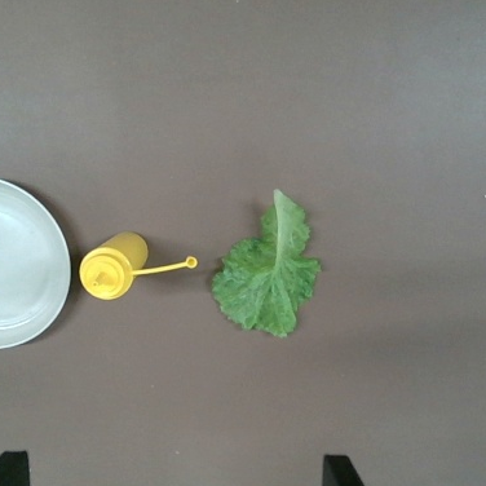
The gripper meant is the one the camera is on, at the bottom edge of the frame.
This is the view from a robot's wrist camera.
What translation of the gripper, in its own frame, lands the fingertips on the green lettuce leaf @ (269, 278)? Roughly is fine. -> The fingertips need to go 8 centimetres to the right, 2 centimetres up and 41 centimetres forward.
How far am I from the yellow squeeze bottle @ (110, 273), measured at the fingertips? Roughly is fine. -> roughly 29 centimetres
